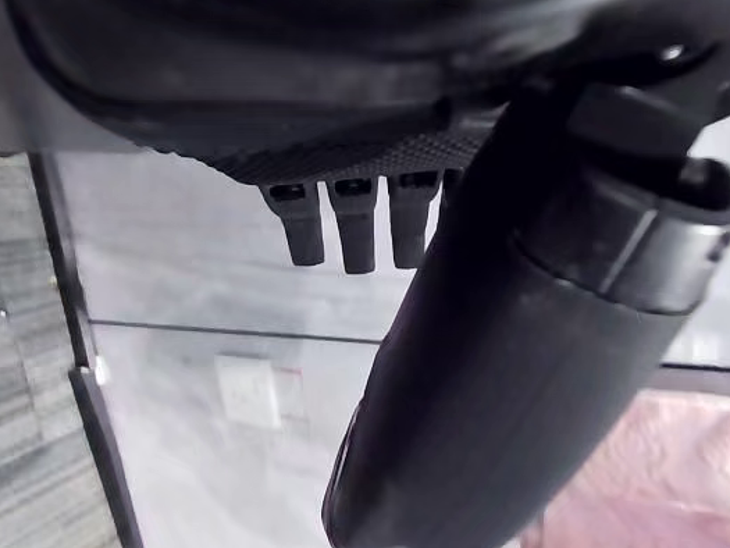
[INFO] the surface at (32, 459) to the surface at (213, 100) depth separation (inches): 26.0
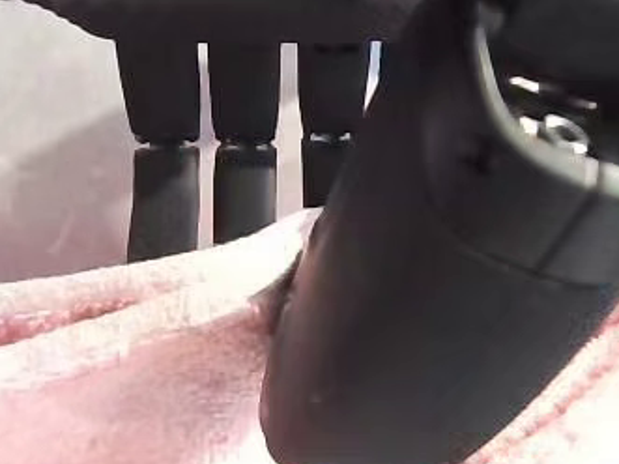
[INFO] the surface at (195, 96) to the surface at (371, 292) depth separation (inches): 2.6
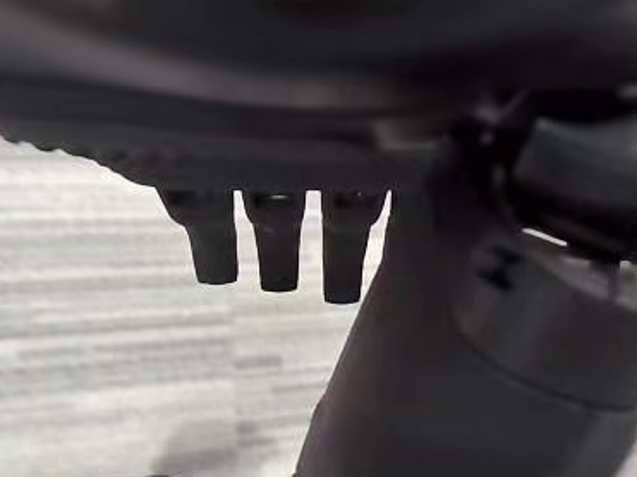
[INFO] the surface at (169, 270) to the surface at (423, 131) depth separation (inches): 22.9
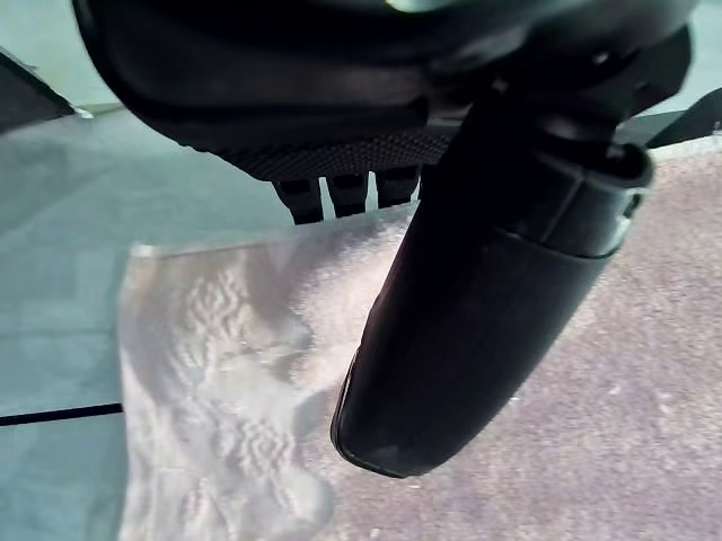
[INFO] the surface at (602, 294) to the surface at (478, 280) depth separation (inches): 4.2
